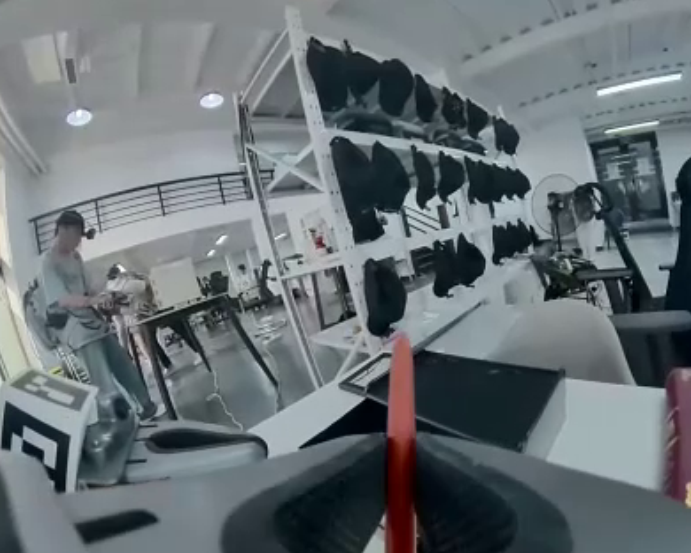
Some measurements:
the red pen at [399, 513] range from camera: 0.08 m
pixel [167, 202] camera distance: 5.82 m
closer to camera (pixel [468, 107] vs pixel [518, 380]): pixel [518, 380]
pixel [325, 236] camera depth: 1.19 m
